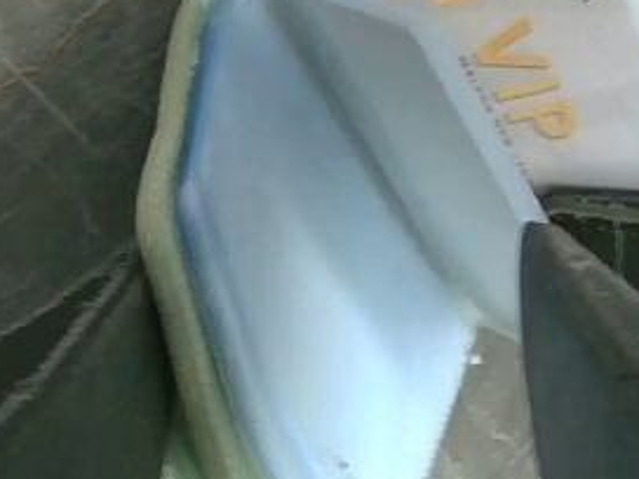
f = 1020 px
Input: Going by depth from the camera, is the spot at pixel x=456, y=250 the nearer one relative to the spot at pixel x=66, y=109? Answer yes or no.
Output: no
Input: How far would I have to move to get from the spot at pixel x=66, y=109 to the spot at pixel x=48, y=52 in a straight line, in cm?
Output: 0.9 cm
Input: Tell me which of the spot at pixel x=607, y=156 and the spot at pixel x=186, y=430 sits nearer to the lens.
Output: the spot at pixel x=186, y=430
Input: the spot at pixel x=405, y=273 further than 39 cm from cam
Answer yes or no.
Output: no
